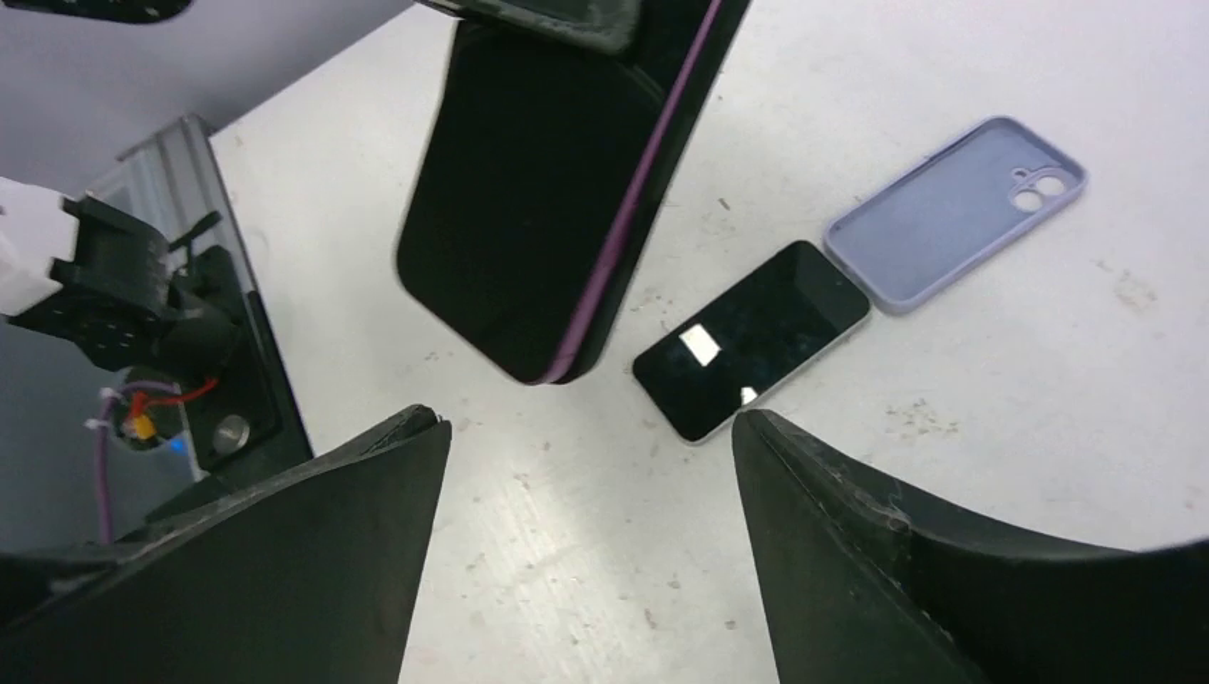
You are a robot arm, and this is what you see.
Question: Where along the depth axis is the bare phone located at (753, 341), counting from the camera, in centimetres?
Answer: 38.9cm.

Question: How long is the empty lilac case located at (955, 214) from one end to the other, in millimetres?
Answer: 159mm.

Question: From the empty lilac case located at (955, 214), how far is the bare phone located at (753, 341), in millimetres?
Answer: 154mm.

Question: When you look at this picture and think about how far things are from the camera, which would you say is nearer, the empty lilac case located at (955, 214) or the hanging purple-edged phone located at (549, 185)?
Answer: The hanging purple-edged phone.

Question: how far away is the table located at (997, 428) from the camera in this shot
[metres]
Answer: 0.344m.

